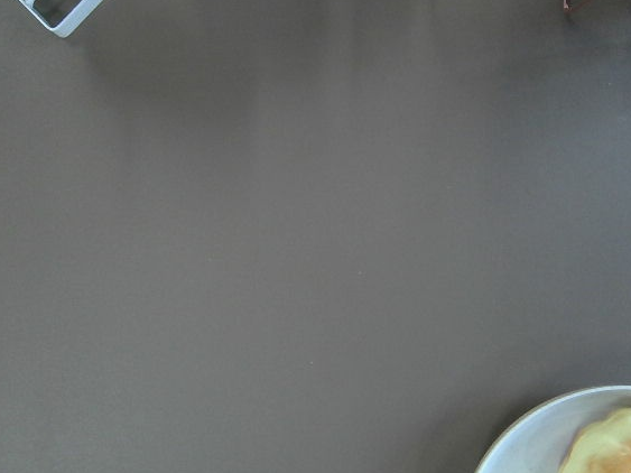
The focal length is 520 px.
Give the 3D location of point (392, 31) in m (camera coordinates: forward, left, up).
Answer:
(0.329, -0.049, 0.130)

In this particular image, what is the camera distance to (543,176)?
1.095ft

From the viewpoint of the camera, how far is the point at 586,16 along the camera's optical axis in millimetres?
329

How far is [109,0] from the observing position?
328 millimetres

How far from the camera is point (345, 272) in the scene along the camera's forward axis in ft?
1.10

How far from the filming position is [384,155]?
33.3 cm

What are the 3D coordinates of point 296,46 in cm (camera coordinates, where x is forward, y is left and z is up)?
(33.0, 1.2, 12.1)

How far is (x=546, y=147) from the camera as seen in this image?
33.3 centimetres

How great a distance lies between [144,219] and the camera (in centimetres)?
33.5

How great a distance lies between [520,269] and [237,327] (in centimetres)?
18.7

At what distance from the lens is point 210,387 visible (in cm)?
34.0

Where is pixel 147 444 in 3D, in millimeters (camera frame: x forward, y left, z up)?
(342, 110, -136)

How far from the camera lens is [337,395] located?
13.41 inches

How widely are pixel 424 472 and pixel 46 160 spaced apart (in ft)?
1.04

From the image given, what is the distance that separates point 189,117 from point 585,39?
10.11 inches

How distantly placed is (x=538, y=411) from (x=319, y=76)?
24.9cm

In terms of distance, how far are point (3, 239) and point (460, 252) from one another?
0.29 meters

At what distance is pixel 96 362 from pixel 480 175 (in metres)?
0.28
